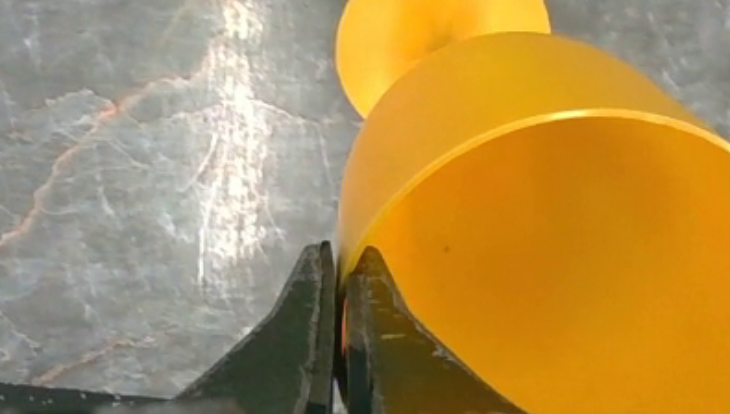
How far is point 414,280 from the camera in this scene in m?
0.188

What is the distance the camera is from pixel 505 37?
0.532 feet

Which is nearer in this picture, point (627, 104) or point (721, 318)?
point (627, 104)

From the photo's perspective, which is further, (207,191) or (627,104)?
(207,191)

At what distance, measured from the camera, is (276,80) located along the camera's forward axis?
1.005 ft

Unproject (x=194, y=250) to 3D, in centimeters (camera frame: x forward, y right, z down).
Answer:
(32.4, -6.9, 1.7)

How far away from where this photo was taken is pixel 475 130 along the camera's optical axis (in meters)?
0.124

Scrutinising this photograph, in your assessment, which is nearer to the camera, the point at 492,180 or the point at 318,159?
the point at 492,180

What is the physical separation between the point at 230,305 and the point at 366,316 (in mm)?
230

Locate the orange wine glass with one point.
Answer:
(579, 224)

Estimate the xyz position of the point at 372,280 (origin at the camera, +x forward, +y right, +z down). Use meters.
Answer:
(0.124, 0.001, 0.011)

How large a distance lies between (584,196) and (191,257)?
184 mm

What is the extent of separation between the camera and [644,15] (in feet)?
0.982

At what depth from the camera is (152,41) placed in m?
0.303

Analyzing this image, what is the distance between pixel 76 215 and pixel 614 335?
22.6 centimetres

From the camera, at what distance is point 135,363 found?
337 millimetres

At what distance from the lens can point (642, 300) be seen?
6.83 inches

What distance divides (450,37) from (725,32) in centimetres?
11.2
